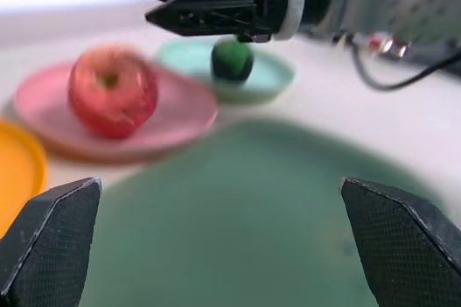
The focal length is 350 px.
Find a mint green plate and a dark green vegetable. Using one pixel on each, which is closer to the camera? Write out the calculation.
Mint green plate: pixel (277, 79), depth ≈ 49.1 cm
Dark green vegetable: pixel (232, 60), depth ≈ 43.4 cm
Comparison: 43.4 < 49.1
Answer: dark green vegetable
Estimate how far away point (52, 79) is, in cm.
39.0
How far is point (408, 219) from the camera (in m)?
0.071
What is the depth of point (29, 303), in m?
0.061
